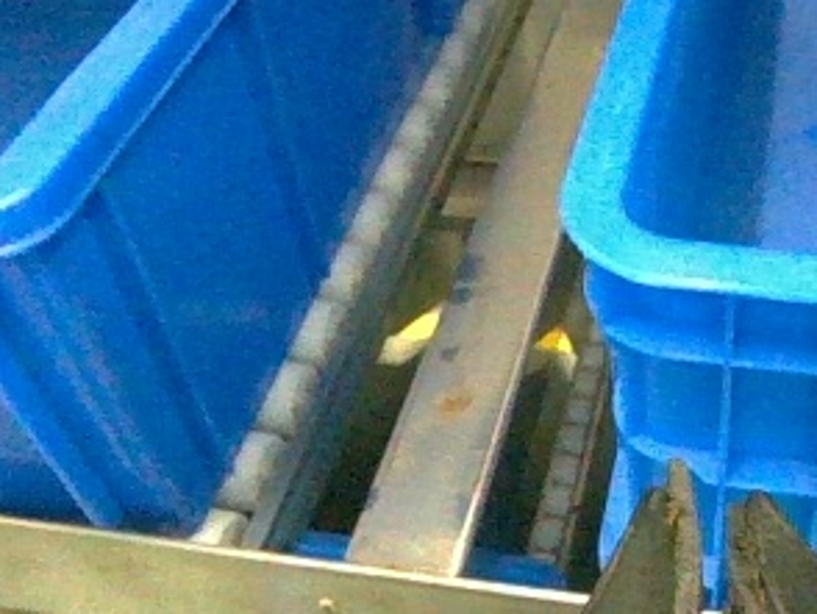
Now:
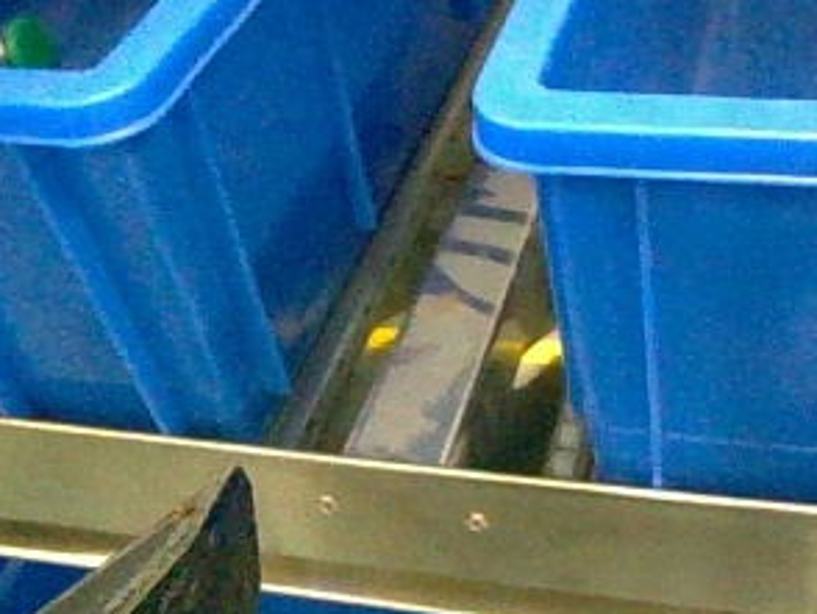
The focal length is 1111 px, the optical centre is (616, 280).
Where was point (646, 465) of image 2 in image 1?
hidden
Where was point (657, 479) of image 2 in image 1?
hidden
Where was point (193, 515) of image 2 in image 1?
on the gripper
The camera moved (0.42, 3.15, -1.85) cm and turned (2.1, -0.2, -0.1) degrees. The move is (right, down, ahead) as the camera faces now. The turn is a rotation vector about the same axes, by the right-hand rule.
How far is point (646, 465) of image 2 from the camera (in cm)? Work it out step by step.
Match in image 1: hidden, so can't triangulate
Depth by eye ≈ 37.8 cm
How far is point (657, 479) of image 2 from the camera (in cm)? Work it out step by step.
Match in image 1: hidden, so can't triangulate
Depth by eye ≈ 38.1 cm
